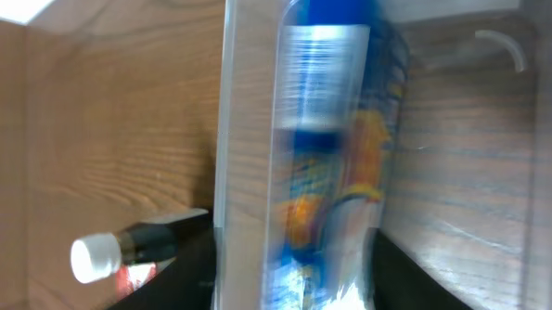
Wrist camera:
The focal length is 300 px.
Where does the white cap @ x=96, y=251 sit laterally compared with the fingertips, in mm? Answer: 135 millimetres left.
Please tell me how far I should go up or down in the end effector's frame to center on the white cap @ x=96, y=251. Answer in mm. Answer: 80 millimetres down.
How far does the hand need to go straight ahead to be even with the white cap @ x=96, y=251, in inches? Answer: 3.2 inches.
